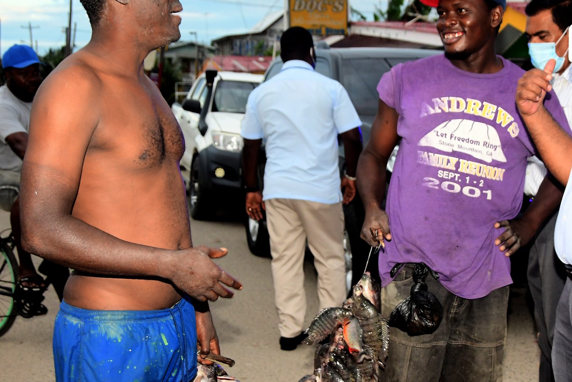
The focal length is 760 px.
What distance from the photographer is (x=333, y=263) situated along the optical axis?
5882mm

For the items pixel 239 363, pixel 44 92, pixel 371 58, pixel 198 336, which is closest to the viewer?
pixel 44 92

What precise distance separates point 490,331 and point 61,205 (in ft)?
6.20

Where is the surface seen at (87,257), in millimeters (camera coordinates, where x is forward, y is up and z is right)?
(2150, -186, -551)

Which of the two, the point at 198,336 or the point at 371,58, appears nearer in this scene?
the point at 198,336

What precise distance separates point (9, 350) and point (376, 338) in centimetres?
378

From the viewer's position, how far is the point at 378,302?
326 cm

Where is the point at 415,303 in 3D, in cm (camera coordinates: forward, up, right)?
(302, -46, 53)

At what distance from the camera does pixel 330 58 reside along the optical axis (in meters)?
7.49

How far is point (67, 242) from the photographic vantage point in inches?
84.1

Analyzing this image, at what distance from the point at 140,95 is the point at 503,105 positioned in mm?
1495

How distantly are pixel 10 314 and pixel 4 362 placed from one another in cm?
57

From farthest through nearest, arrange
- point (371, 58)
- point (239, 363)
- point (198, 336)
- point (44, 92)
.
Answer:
point (371, 58), point (239, 363), point (198, 336), point (44, 92)

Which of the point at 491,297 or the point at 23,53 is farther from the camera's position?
the point at 23,53

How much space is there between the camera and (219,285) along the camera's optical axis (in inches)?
87.5

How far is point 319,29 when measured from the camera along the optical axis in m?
26.9

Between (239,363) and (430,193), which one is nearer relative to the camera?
(430,193)

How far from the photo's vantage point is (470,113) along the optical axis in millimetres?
3075

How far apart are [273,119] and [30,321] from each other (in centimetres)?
280

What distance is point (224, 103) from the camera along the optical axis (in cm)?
1073

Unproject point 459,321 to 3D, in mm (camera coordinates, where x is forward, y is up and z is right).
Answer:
(3170, -556, 740)

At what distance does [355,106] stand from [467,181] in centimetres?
406

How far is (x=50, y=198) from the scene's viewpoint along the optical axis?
214 centimetres
